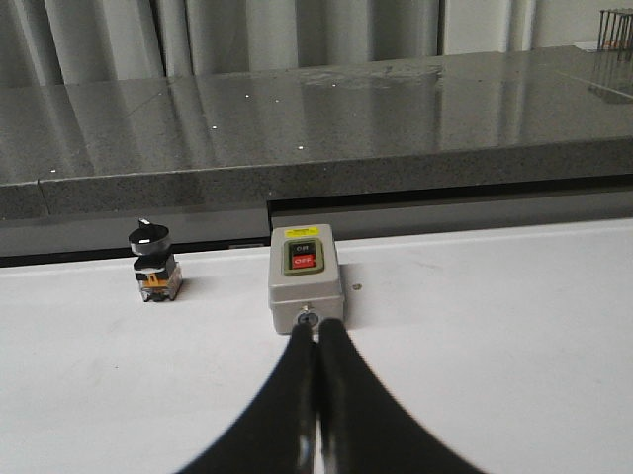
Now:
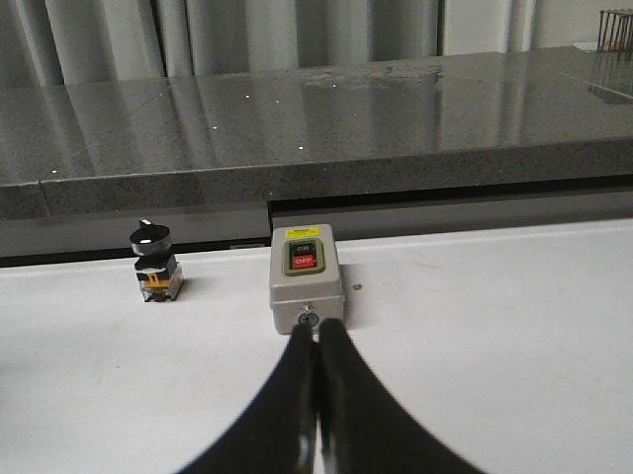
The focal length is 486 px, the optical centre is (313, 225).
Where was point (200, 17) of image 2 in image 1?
[199, 17]
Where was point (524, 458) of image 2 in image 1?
[525, 459]
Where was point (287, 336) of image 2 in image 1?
[286, 336]
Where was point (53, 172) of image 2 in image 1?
[52, 171]
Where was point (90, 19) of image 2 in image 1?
[89, 19]
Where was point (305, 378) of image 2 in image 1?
on the gripper
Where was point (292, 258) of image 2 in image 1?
[291, 258]
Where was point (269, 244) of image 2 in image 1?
[268, 244]
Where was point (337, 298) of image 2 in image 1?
[337, 298]
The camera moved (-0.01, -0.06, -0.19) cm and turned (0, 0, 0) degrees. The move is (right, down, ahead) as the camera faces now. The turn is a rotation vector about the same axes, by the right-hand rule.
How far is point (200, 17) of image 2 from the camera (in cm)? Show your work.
In image 1: (199, 17)
Lens distortion: small
With the camera's turn undone = (199, 17) rotated by (0, 0, 0) degrees = (199, 17)
Parallax in x = 199 - 200 = -1 px, too small to triangulate
Estimated depth ≈ 97.6 cm
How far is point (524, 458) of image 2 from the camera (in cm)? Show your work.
In image 1: (525, 459)
Lens distortion: small
With the camera's turn undone = (525, 459) rotated by (0, 0, 0) degrees = (525, 459)
Parallax in x = 525 - 524 = 1 px, too small to triangulate
Estimated depth ≈ 28.4 cm
